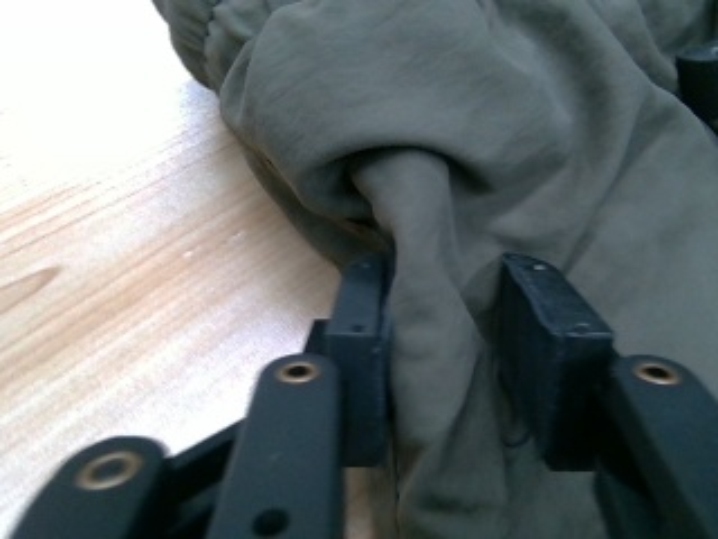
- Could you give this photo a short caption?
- Robot gripper around a fold of fabric
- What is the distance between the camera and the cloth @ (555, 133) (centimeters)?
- about 9.6 cm
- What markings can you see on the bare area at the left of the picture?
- Wood grain streaks and a darker knot
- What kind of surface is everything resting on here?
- It looks like a light-coloured wooden surface, such as a table.
